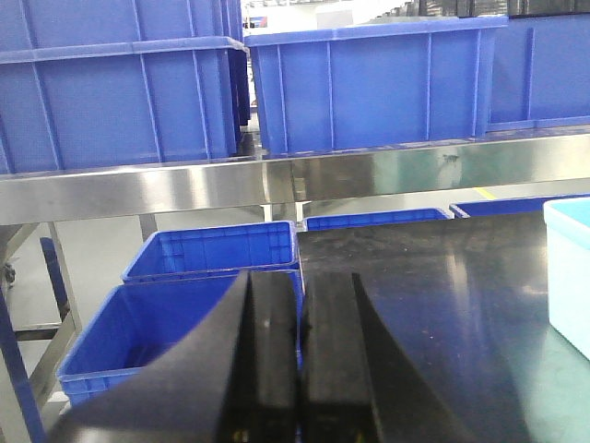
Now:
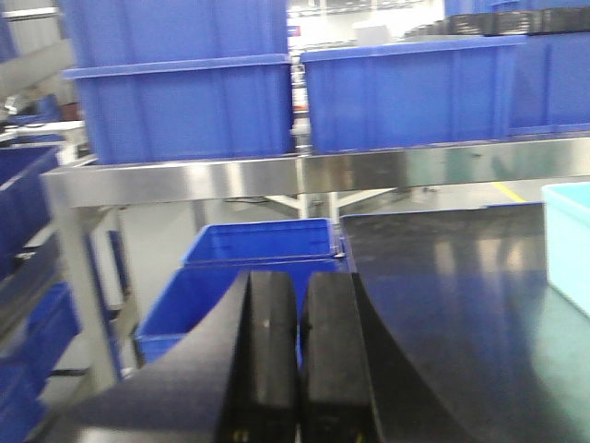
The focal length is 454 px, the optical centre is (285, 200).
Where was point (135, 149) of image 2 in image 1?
[45, 153]
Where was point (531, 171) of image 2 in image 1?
[516, 174]
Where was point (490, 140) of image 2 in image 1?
[469, 139]
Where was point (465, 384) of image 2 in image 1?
out of view
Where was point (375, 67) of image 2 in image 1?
[335, 54]
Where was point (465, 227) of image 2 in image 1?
[443, 244]
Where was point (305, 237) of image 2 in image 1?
[266, 243]
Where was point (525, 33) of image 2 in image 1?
[505, 15]
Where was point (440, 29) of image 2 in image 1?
[409, 11]
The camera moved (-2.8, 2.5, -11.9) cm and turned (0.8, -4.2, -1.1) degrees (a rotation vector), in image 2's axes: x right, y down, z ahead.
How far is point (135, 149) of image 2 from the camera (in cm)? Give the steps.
In image 1: (45, 153)
Lens distortion: small
With the camera's turn undone = (45, 153) rotated by (-0.8, 4.2, 1.1) degrees = (87, 157)
Disparity in x = 87 - 135 = -48 px
Pixels from centre = 87 - 285 = -198 px
Depth = (focal length · move right - pixels from centre · move ahead) / disparity = (454 · (-2.8) - (-198) · (-11.9)) / (-48) = (-1271.2 - 2356.2) / (-48) = -3627.4 / (-48) = 75.6 cm
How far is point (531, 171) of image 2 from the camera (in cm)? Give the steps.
In image 1: (516, 174)
Lens distortion: small
With the camera's turn undone = (516, 174) rotated by (-0.8, 4.2, 1.1) degrees = (560, 184)
Disparity in x = 560 - 531 = 29 px
Pixels from centre = 560 - 285 = 275 px
Depth = (focal length · move right - pixels from centre · move ahead) / disparity = (454 · (-2.8) - 275 · (-11.9)) / 29 = (-1271.2 - (-3272.5)) / 29 = 2001.3 / 29 = 69.0 cm
